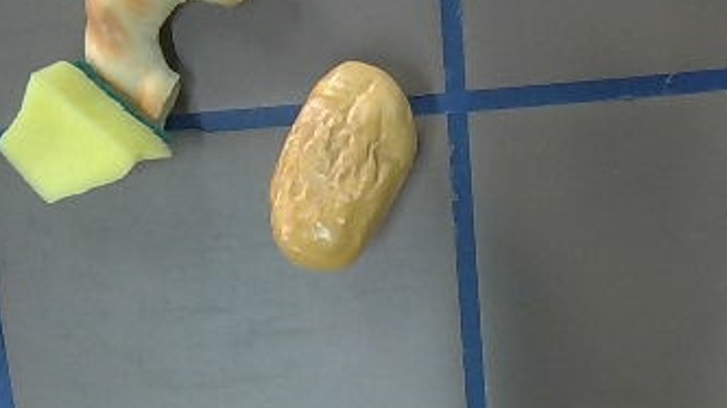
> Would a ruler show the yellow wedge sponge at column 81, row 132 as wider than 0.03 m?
Yes.
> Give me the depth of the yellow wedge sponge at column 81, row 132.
43.7 cm.
